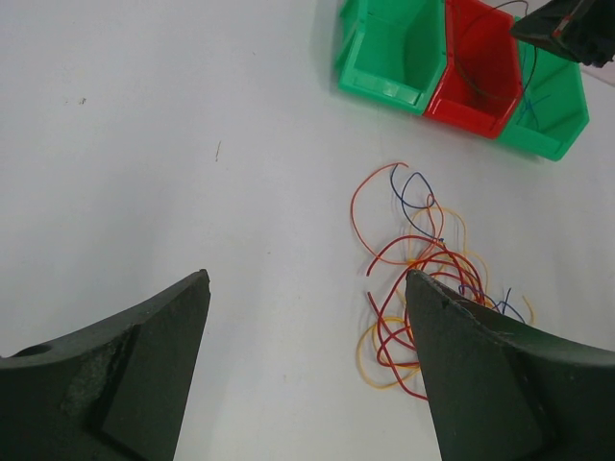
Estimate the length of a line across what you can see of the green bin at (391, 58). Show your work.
True span ~ 13.4 cm
Edge pixels: (337, 57), (446, 57)
Span in pixels = 446 - 337 = 109 px
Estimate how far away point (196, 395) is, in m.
0.33
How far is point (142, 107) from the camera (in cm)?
39.4
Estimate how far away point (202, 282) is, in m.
0.14
